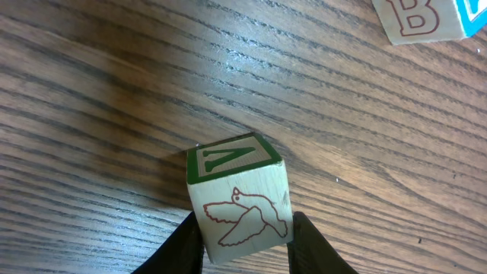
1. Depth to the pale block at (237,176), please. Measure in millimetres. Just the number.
75
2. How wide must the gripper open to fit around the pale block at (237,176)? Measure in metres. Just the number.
0.030
